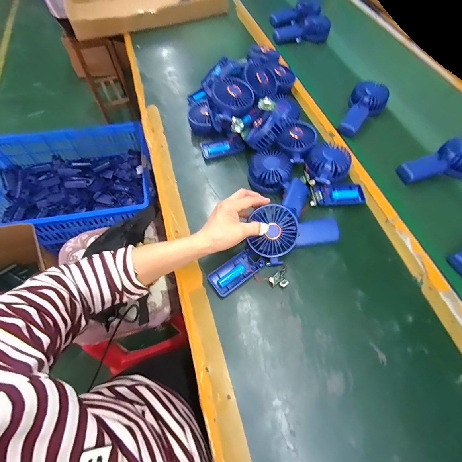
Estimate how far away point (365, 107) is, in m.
0.611
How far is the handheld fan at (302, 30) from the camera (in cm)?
82.2
